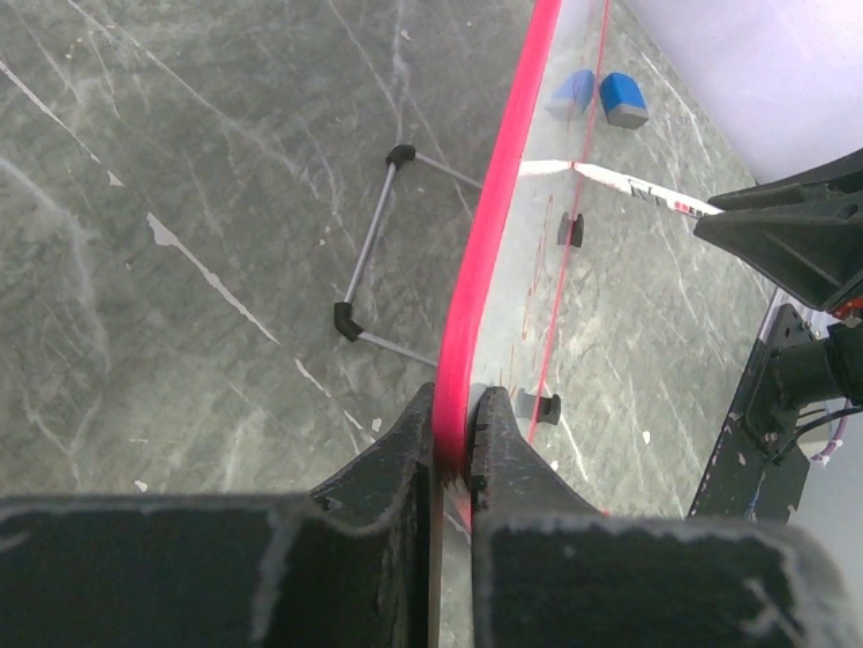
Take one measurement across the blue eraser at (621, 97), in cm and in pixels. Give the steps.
Real size ≈ 5.7 cm
Opposite edges: (613, 73), (632, 128)
Size in the image = √((632 - 613)² + (128 - 73)²) = 58 px
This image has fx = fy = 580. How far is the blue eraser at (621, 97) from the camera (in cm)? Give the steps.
Distance from the camera = focal length × real size / size in the image = 580 × 5.7 / 58 = 57.0 cm
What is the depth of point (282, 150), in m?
0.371
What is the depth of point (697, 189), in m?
0.649
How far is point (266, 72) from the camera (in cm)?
38.0
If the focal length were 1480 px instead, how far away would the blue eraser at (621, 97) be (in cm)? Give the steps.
Distance from the camera = focal length × real size / size in the image = 1480 × 5.7 / 58 = 145.4 cm
